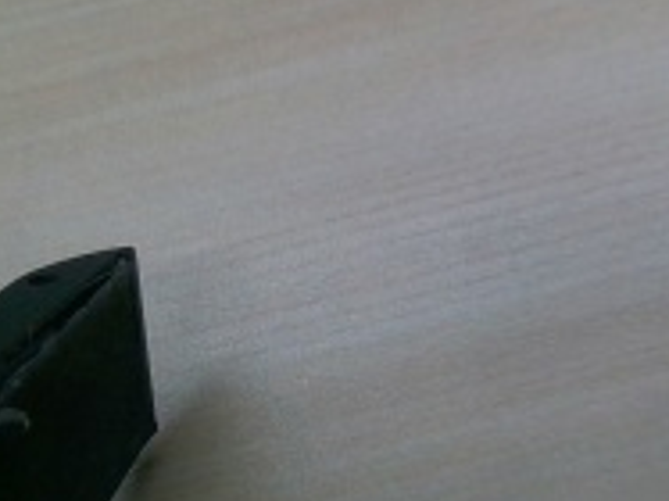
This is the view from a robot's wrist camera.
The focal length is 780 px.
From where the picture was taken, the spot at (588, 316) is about 10.7cm away.
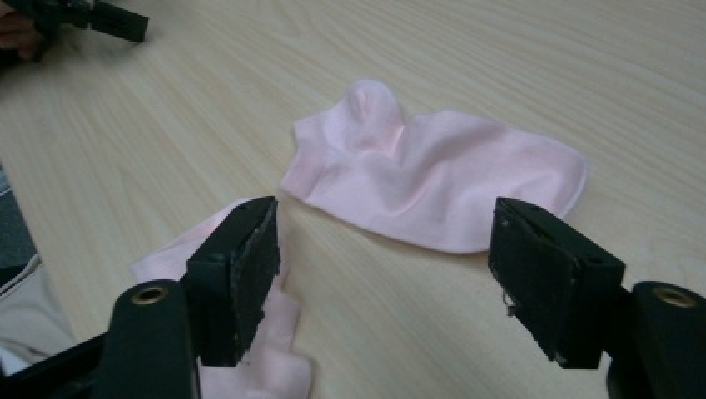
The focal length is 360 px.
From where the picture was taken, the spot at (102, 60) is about 31.5cm away.
